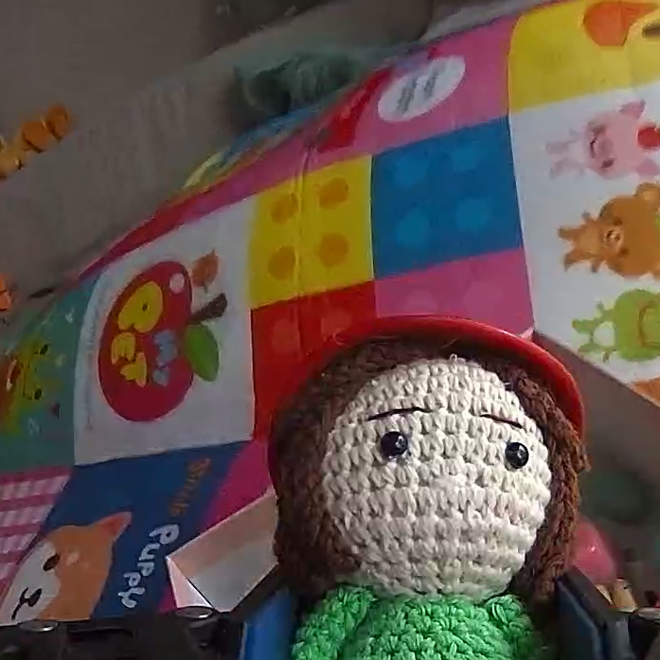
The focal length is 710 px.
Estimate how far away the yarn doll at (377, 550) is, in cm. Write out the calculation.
True span ≈ 5.2 cm
Endpoints: (275, 547), (567, 556)
Span in the image = √((567 - 275)² + (556 - 547)²) = 292 px
Distance = focal length · true span / span in the image = 710 · 5.2 / 292 = 12.6 cm
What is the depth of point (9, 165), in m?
1.436
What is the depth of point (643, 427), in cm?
26.1
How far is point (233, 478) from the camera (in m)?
0.439
